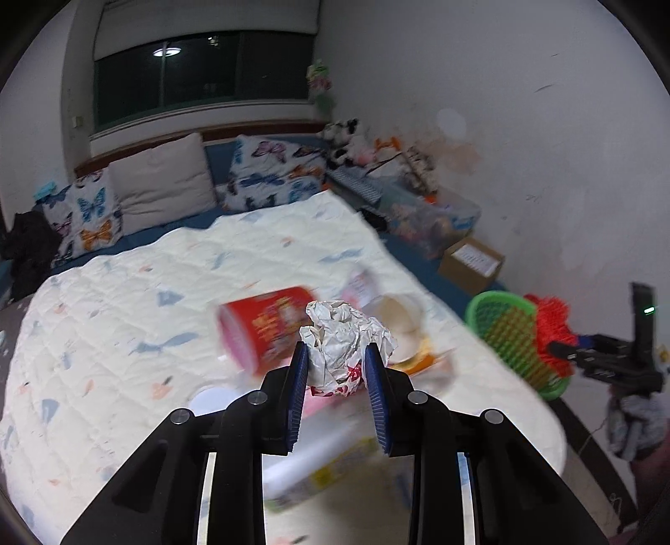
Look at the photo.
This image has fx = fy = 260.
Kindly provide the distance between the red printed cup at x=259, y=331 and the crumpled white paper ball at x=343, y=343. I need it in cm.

I get 13.1 centimeters.

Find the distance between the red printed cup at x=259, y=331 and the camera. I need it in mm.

About 230 millimeters from the camera.

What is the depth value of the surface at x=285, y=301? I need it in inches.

I'd say 10.6 inches.

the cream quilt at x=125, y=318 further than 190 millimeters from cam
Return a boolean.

true

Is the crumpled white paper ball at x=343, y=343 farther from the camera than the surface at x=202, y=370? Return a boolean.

false

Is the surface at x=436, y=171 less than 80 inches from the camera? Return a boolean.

true

